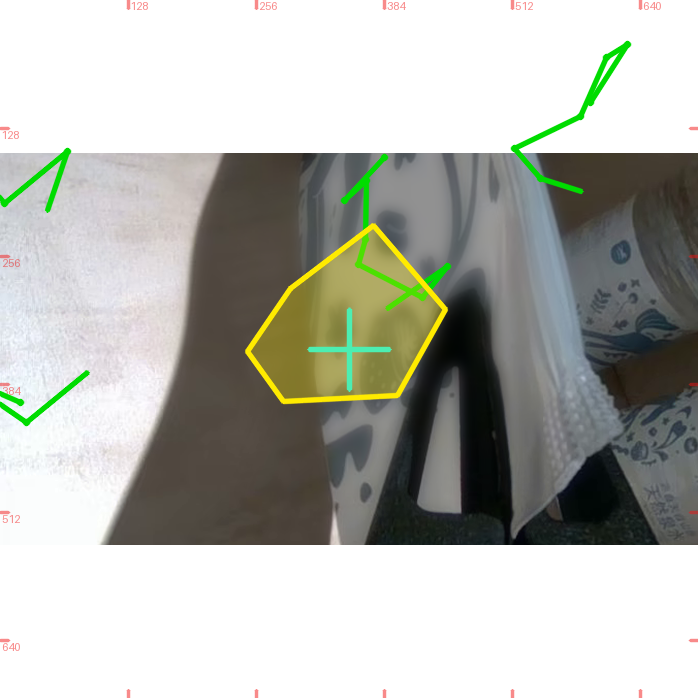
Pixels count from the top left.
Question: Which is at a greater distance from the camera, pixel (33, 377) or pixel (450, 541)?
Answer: pixel (33, 377)

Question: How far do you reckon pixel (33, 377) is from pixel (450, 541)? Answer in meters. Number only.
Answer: 0.160

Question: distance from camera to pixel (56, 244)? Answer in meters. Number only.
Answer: 0.216

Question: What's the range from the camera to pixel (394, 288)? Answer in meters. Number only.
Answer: 0.153

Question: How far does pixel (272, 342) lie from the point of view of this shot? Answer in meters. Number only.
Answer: 0.248

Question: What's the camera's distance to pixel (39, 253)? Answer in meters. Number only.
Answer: 0.212

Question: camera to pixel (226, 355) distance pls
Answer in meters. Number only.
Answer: 0.236

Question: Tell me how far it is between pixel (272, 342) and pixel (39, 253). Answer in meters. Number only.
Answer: 0.079

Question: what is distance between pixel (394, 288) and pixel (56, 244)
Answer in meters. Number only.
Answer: 0.119

